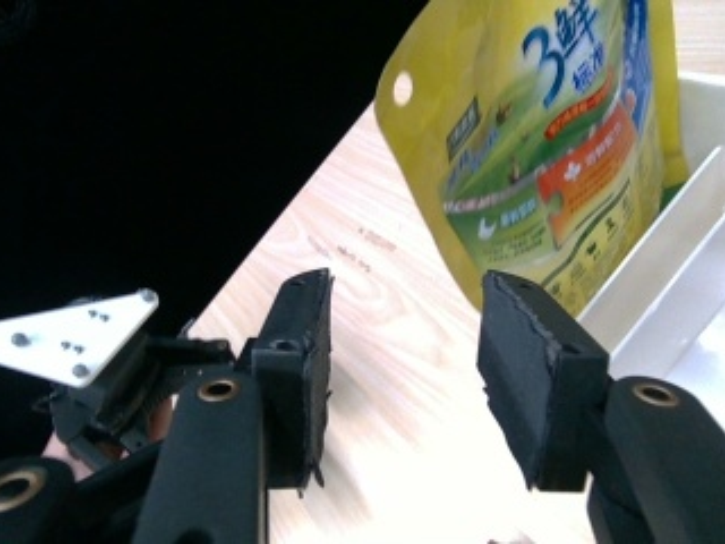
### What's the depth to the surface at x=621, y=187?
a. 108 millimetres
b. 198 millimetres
b.

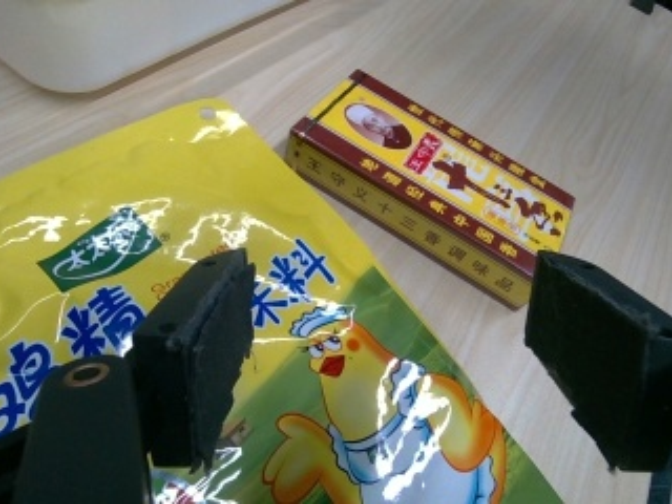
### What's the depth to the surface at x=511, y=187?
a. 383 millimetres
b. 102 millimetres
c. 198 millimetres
c.

